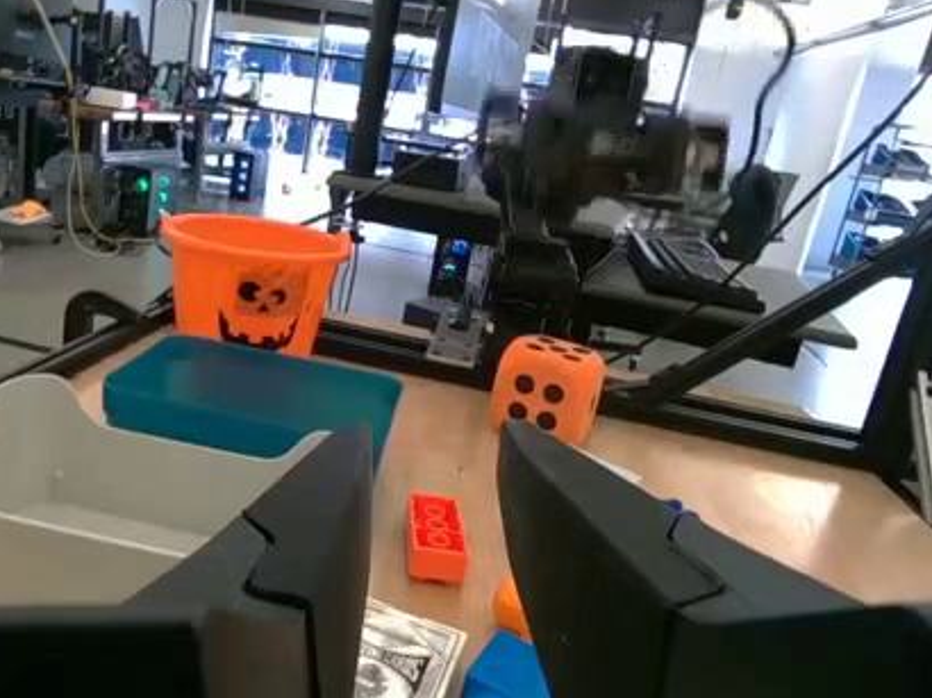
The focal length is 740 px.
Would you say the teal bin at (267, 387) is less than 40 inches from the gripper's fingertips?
yes
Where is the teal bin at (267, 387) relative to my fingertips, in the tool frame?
3.2 inches to the left, 7.1 inches down, 15.7 inches forward
